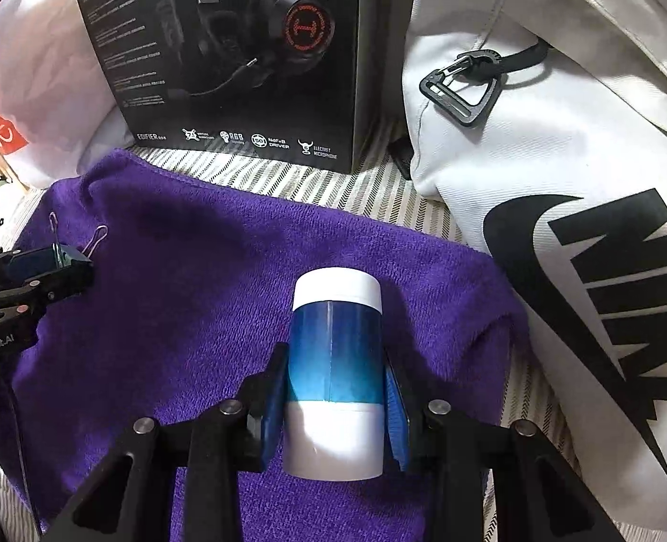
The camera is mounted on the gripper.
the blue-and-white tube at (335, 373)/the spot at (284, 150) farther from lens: spot at (284, 150)
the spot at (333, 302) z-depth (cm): 10.2
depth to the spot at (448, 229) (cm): 16.3
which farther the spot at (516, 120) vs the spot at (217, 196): spot at (217, 196)
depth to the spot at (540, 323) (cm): 9.2
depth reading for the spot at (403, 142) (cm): 19.3
